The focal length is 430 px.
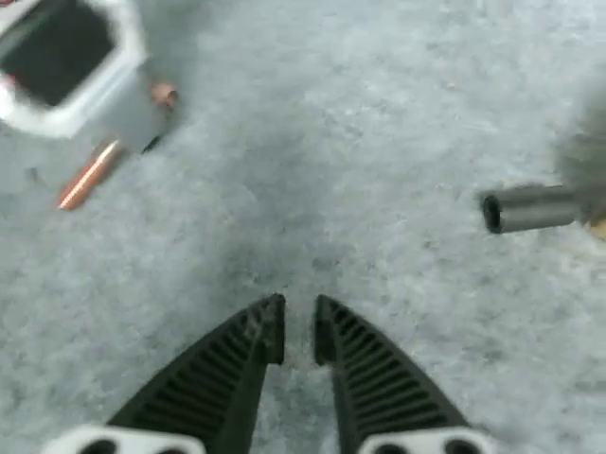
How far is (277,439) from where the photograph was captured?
146 millimetres

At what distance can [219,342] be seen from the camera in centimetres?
10.2

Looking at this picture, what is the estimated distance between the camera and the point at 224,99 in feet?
0.749

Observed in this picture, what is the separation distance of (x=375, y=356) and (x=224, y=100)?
6.78 inches

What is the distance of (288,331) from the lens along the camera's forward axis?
16.6cm

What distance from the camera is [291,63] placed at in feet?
0.790

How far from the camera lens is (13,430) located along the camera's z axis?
15.1 centimetres

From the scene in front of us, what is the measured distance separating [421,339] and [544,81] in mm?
162

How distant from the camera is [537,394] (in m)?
0.154

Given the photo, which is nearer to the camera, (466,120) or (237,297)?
(237,297)

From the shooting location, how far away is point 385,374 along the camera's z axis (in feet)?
0.314

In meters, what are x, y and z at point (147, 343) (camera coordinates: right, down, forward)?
(-0.064, 0.045, 0.165)

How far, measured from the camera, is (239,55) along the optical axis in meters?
0.244

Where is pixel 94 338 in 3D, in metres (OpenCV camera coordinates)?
(-0.086, 0.043, 0.168)

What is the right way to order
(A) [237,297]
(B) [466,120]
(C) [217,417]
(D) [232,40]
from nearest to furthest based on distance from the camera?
(C) [217,417] → (A) [237,297] → (B) [466,120] → (D) [232,40]

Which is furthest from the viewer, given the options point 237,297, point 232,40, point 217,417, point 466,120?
point 232,40

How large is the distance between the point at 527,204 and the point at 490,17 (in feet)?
0.461

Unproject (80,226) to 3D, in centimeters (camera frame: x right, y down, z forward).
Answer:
(-10.5, -0.1, 19.3)

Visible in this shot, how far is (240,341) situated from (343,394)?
29 millimetres

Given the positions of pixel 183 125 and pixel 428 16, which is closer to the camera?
pixel 183 125

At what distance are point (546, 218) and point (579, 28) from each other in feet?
0.476

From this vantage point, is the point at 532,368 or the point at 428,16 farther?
the point at 428,16

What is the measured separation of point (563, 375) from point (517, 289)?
0.035 metres
